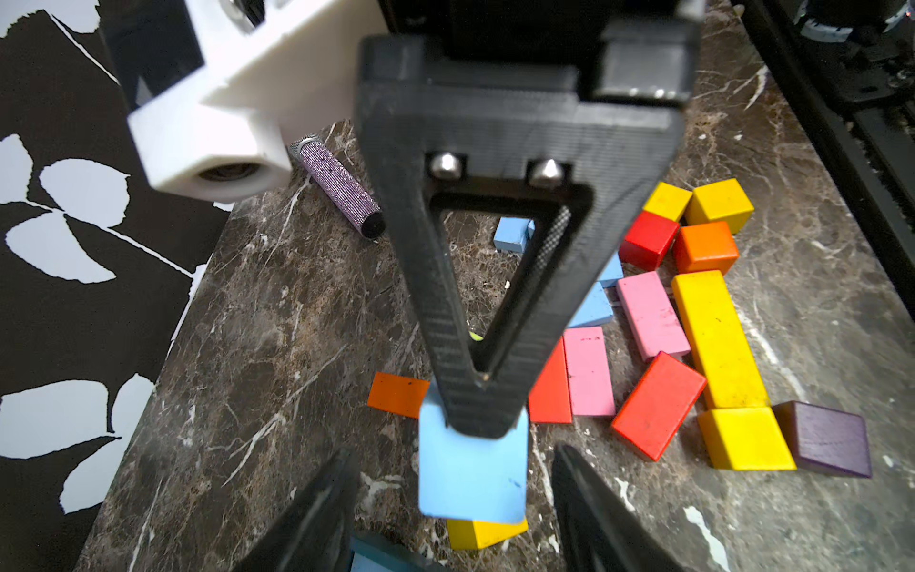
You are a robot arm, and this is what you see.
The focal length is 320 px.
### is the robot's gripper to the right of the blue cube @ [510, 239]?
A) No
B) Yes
A

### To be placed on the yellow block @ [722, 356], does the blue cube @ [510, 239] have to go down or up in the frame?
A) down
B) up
A

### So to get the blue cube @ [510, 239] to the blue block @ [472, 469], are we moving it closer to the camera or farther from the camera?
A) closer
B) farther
A

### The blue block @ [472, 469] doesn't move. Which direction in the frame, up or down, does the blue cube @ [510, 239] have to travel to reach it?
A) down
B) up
A

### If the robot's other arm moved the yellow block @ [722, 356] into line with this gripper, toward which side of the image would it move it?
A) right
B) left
B

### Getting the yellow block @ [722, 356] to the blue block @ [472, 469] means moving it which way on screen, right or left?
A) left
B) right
A

